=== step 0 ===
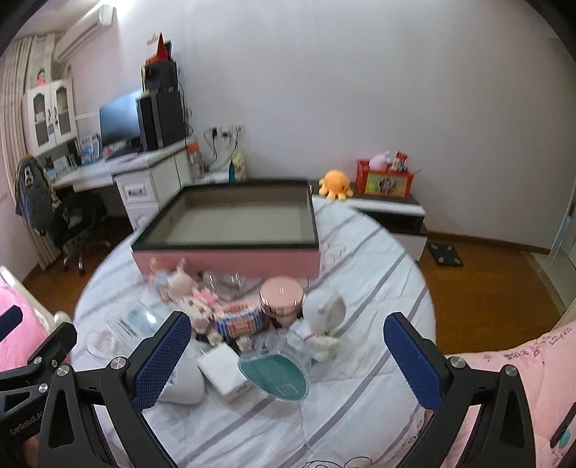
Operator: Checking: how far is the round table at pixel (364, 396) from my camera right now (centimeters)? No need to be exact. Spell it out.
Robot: Seventeen centimetres.
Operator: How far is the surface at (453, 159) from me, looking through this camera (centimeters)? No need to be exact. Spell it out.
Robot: One hundred twenty-seven centimetres.
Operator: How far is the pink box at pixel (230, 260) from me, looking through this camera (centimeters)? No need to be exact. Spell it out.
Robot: Thirty centimetres.
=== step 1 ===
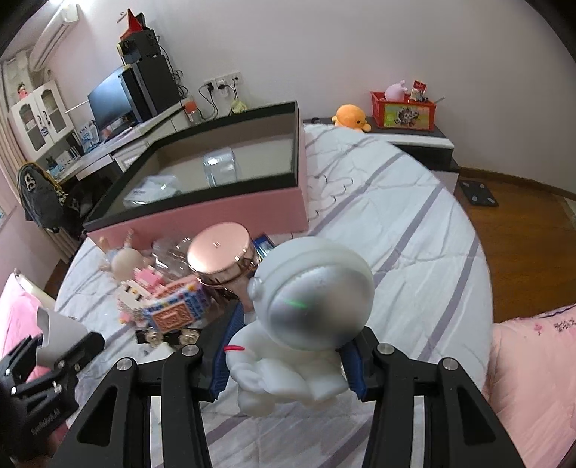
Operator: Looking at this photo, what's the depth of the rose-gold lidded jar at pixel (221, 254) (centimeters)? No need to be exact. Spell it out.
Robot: Fourteen centimetres.
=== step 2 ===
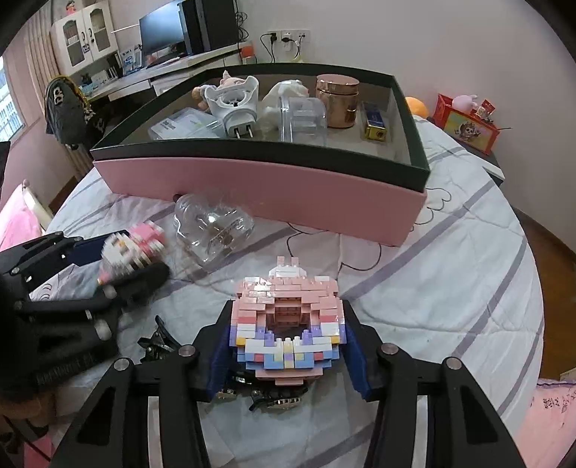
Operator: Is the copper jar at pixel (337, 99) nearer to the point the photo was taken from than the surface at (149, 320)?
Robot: No.
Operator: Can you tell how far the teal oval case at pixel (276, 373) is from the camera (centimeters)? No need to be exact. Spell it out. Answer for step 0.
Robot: Sixteen centimetres.
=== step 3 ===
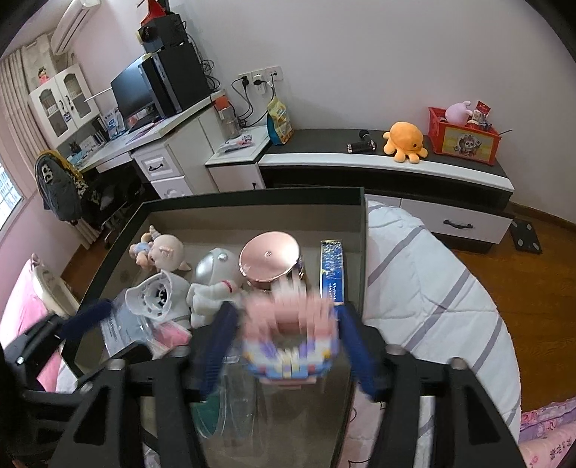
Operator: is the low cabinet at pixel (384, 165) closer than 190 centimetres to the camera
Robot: Yes.
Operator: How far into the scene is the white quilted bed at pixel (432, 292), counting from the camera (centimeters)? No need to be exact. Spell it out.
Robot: Sixteen centimetres.
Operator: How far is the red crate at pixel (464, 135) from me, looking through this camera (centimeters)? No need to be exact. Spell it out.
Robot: Seventy centimetres.
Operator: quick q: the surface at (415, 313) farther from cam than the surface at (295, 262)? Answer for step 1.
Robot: Yes.
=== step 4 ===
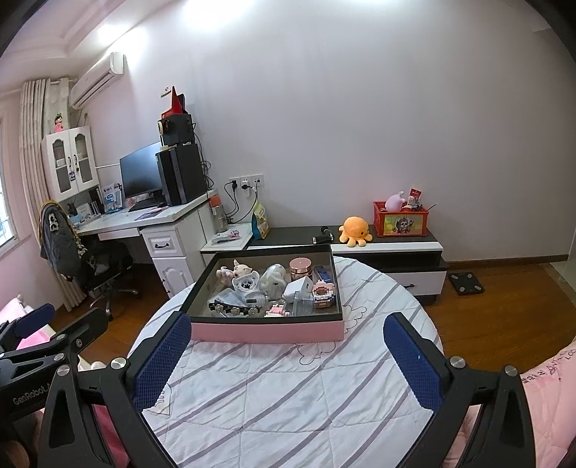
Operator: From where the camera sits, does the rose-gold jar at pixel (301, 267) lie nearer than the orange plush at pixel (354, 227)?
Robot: Yes.
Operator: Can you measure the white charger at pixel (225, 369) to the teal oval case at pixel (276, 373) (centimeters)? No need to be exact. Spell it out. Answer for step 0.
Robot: Six centimetres.
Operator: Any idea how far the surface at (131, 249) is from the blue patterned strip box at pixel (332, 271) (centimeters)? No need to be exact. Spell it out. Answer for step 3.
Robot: Twenty-three centimetres.
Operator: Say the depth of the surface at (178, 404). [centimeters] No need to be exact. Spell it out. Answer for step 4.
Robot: Twenty-four centimetres.
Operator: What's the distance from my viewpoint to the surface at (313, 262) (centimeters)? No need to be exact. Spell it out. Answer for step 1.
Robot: Seven centimetres.
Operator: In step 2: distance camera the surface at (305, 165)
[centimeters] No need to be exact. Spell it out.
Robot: Twelve centimetres.
